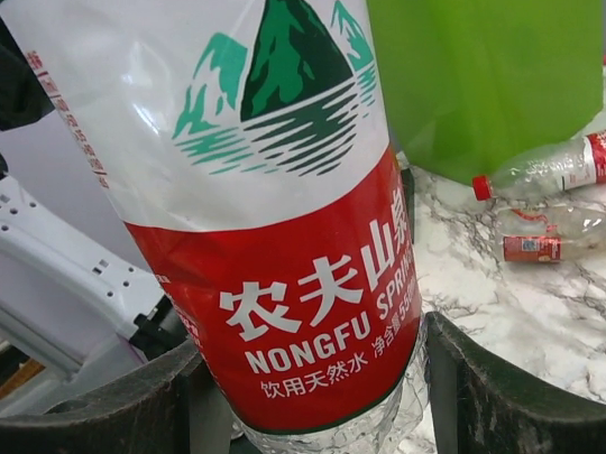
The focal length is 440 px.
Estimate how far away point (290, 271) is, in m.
0.086
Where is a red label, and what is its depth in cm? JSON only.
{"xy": [299, 308], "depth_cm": 9.0}
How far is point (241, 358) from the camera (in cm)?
9.4
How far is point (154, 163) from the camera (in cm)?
7.4
